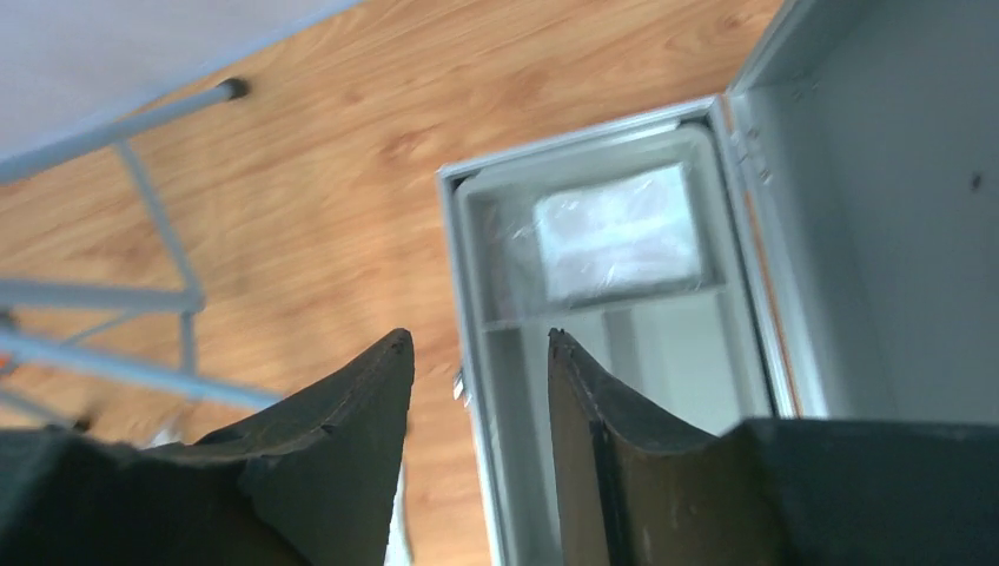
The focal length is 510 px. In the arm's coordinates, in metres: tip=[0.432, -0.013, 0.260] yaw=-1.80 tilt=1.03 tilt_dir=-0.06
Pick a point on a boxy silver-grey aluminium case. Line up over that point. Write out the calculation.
Boxy silver-grey aluminium case: pixel (851, 123)
Spot straight below the gripper: (576, 343)
Error right in the image ≈ 0.139 m
Error up in the image ≈ 0.093 m
Image right, in the arm's axes = (cos(yaw), sin(yaw)) = (cos(-1.80), sin(-1.80)) = (-0.227, -0.974)
Image up, in the arm's axes = (-sin(yaw), cos(yaw)) = (0.974, -0.227)
Move = error right · image right + error up · image up = 0.139 · (-0.227, -0.974) + 0.093 · (0.974, -0.227) = (0.059, -0.156) m
New position = tip + move = (0.432, -0.013) + (0.059, -0.156) = (0.491, -0.169) m
Distance to move = √(0.059² + (-0.156)²) = 0.167 m
Lined up before the move (within 0.02 m)? 0.167 ≥ 0.02, so no
